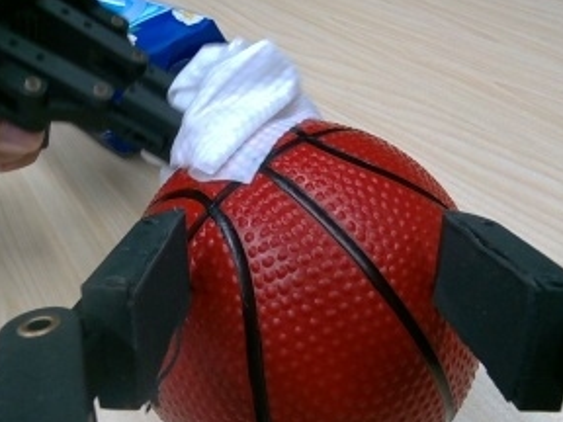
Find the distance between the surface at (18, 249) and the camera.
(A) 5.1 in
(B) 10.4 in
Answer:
B
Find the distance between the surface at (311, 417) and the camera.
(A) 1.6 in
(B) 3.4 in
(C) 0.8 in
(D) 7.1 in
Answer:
B
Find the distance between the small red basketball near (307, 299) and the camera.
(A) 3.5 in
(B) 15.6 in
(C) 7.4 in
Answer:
A
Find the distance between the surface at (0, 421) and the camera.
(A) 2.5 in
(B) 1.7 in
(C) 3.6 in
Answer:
B
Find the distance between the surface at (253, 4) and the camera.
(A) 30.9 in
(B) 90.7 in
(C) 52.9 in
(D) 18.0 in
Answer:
D
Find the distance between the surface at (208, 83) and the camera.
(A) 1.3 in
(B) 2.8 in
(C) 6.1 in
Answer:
C
